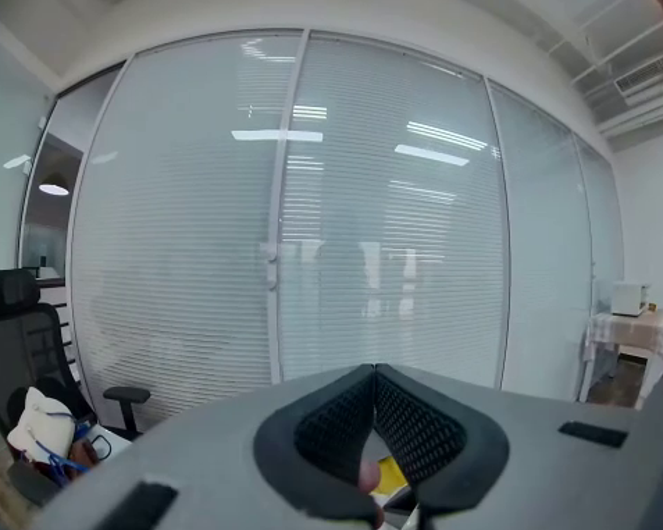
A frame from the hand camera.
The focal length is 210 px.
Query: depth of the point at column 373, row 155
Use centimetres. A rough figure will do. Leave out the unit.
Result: 78
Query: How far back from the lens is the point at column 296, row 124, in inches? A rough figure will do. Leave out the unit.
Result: 30
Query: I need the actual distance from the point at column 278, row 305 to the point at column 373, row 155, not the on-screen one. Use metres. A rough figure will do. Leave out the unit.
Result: 0.69
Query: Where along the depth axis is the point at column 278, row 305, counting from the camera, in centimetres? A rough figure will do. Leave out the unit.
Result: 75
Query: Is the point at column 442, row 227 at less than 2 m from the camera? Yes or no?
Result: Yes.
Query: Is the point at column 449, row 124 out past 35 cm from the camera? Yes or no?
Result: Yes.
